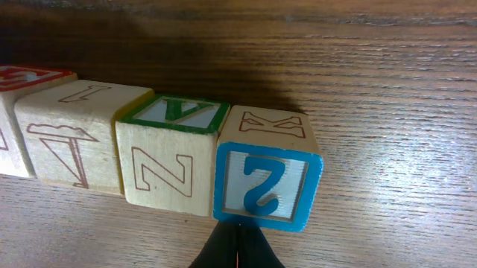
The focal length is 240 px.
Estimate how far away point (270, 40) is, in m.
0.082
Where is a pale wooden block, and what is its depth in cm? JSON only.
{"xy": [68, 114], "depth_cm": 7.0}
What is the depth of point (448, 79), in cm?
8.1
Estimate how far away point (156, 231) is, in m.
0.129
